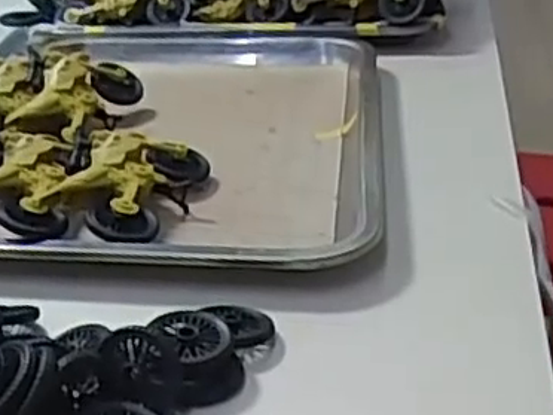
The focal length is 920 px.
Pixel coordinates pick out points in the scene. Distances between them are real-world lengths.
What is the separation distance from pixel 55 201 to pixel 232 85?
10.50 inches

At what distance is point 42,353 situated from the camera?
33.4 cm

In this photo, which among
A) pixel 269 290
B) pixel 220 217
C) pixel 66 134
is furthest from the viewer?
pixel 66 134

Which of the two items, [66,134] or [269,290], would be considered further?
[66,134]

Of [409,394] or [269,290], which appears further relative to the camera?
[269,290]

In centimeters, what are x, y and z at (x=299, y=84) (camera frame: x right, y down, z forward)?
(1.6, -9.1, 70.1)

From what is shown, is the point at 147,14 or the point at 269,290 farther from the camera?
the point at 147,14

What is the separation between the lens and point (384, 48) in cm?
77.1

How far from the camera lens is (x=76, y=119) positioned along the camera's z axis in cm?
58.8

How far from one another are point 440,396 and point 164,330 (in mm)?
119

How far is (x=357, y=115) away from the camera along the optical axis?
24.28 inches

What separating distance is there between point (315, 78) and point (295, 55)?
44 millimetres

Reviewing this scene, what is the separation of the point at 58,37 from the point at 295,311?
444 mm

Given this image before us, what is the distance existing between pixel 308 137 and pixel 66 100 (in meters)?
0.160

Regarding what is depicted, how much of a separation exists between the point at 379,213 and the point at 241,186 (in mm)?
106

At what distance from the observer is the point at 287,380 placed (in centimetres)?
39.0

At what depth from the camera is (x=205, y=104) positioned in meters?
0.678

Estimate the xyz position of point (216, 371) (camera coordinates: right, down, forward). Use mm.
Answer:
(-25, 69, 382)

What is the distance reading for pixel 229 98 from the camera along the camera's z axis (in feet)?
2.259

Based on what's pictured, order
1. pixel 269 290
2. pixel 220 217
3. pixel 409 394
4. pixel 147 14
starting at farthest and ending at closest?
pixel 147 14, pixel 220 217, pixel 269 290, pixel 409 394

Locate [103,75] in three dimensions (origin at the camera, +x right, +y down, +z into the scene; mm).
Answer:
(-120, -91, 637)

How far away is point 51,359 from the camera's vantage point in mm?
333

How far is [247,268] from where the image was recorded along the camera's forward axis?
17.42 inches
